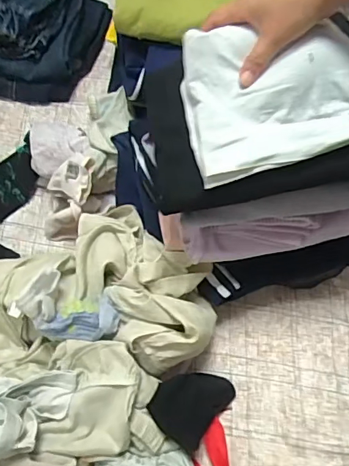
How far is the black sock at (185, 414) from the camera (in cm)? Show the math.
Opposite edges: (226, 378), (178, 446)
Real span ≈ 10.6 cm
Span in pixels = √((226 - 178)² + (446 - 378)²) = 83 px
Focal length ≈ 470 px
Distance from the camera = focal length × real span / span in pixels = 470 × 10.6 / 83 = 60.0 cm
